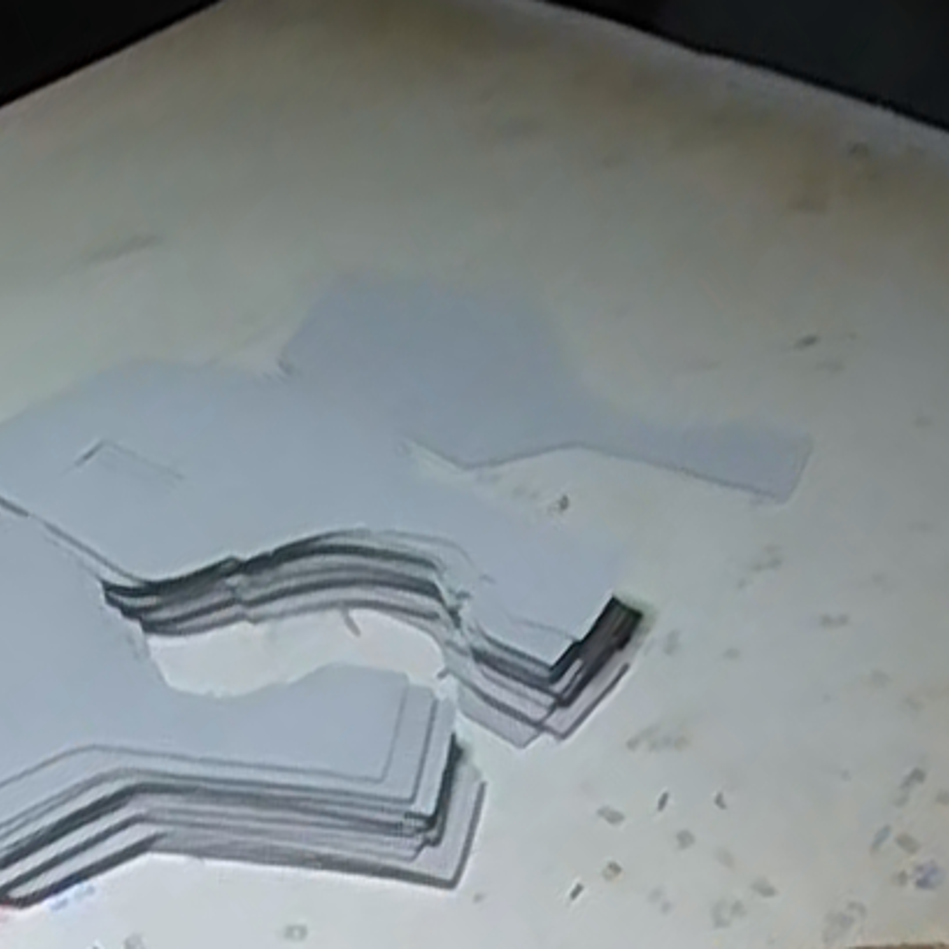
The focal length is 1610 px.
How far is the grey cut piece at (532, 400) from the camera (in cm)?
59.7
